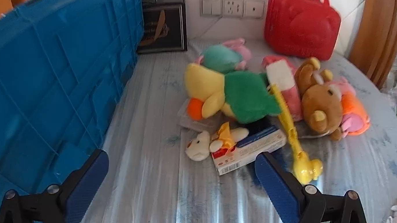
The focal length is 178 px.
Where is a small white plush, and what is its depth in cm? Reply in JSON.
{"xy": [199, 149], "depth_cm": 29.6}
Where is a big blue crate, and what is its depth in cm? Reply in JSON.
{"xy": [36, 93], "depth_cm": 14.2}
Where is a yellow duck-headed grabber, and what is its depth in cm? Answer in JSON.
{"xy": [295, 136], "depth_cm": 24.9}
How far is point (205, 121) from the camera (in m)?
0.340
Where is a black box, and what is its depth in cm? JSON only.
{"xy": [165, 27], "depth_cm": 52.6}
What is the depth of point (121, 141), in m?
0.352
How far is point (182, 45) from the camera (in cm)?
58.0
